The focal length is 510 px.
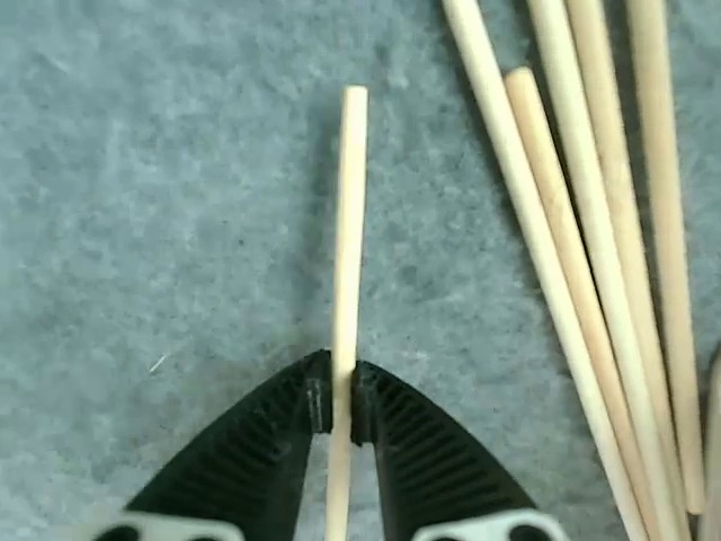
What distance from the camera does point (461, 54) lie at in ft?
0.332

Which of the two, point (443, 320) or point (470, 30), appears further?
point (443, 320)

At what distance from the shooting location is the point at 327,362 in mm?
118

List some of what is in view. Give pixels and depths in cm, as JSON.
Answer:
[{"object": "single chopstick", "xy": [352, 203], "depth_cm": 10.8}]

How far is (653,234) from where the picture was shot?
115 mm

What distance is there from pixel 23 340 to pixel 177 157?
0.230 feet

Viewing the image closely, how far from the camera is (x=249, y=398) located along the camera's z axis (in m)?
0.104

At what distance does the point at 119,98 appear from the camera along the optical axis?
0.349ft

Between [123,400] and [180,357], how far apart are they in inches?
0.94

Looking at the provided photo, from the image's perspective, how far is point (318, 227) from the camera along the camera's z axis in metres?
0.118

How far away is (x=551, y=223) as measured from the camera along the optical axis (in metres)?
0.112

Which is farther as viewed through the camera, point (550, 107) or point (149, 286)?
point (149, 286)

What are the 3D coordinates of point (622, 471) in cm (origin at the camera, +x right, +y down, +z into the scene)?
(6.9, 5.6, 14.2)

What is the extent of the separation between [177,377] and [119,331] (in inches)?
0.75

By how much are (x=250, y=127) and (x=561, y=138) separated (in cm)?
6.6

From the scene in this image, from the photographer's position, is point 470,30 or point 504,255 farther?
point 504,255

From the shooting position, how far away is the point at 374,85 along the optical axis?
0.342 ft

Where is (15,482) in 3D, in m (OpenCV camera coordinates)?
(-0.113, 0.067, 0.159)
